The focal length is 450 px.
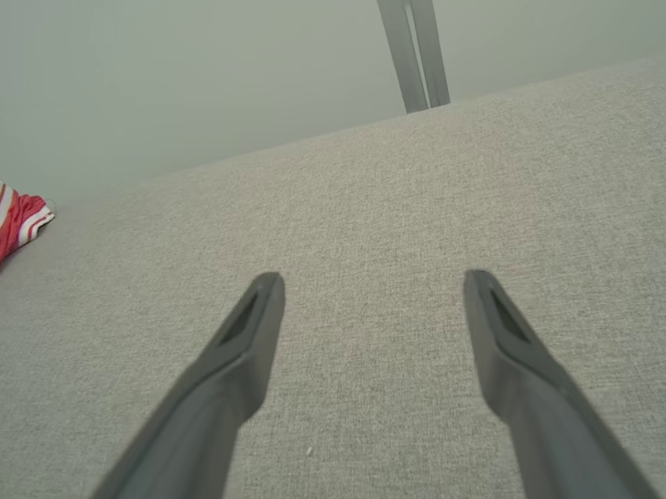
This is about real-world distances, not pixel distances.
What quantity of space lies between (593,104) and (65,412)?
42.4 centimetres

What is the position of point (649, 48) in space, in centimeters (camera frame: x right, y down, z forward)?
(46.2, -29.4, 62.2)

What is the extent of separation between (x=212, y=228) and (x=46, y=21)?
0.63m

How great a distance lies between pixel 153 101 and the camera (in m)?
0.81

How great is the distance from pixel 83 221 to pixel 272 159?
0.22 meters

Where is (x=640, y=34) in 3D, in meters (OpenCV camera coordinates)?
(0.443, -0.311, 0.615)

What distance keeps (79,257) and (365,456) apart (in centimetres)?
34.8

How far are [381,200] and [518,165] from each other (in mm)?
97

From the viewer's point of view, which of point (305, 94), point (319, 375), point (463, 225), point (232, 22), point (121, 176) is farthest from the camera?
point (121, 176)

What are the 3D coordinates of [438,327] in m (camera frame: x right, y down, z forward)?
(0.053, 0.039, 0.225)

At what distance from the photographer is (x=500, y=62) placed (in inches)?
26.64

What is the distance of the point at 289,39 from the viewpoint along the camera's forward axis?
0.70m

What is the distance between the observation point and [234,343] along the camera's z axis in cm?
8.7

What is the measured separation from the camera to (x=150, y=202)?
0.48m

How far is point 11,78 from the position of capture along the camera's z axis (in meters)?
0.81

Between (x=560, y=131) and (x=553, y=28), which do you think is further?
(x=553, y=28)

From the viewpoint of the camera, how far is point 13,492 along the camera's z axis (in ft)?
0.82

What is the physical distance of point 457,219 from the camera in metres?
0.28

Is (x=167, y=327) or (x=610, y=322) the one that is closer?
(x=610, y=322)

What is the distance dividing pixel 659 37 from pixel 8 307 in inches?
33.76

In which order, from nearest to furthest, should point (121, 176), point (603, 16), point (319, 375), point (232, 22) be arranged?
point (319, 375), point (603, 16), point (232, 22), point (121, 176)

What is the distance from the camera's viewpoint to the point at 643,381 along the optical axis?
0.17m

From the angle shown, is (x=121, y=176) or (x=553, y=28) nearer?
(x=553, y=28)
